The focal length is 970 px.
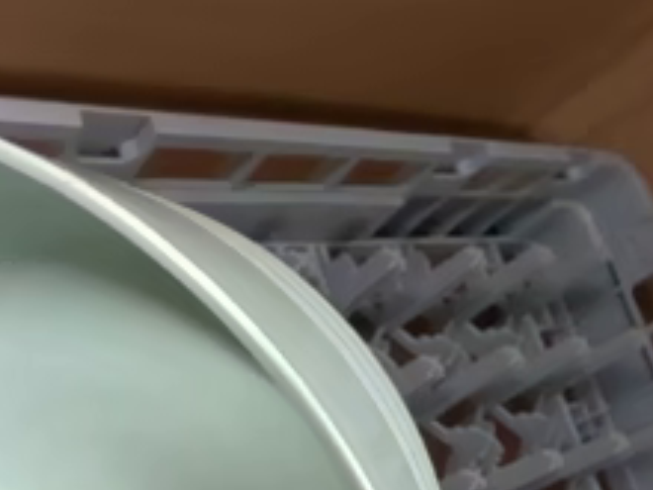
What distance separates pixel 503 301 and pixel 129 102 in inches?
9.13

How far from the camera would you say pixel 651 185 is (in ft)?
2.027

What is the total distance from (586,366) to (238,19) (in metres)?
0.274

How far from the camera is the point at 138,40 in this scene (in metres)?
0.475

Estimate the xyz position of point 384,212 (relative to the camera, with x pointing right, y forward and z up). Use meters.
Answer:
(0.031, 0.498, 0.016)

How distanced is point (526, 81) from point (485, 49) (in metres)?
0.065

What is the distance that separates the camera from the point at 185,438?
13.3 cm

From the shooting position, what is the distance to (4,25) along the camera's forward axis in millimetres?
436

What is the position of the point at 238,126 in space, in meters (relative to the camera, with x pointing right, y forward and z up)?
(-0.035, 0.413, 0.048)

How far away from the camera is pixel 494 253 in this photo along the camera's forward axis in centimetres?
57.5

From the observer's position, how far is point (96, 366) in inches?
5.25

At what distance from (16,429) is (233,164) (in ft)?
0.984

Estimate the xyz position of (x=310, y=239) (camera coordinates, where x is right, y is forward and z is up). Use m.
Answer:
(-0.007, 0.483, 0.002)

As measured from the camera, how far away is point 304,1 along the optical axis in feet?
1.597

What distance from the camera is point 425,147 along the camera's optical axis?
475 millimetres

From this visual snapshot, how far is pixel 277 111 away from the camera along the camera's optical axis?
1.888ft

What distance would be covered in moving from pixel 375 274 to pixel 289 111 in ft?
0.490

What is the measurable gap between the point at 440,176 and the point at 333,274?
0.259 ft
